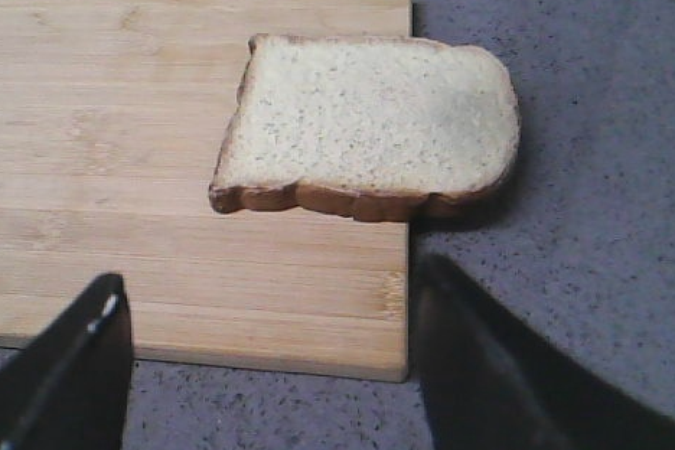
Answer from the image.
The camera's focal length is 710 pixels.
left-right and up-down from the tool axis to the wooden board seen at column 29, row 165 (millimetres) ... left 127, down 80
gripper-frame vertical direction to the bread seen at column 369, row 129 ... down
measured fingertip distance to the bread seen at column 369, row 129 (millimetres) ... 226
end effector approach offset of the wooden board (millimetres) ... 241
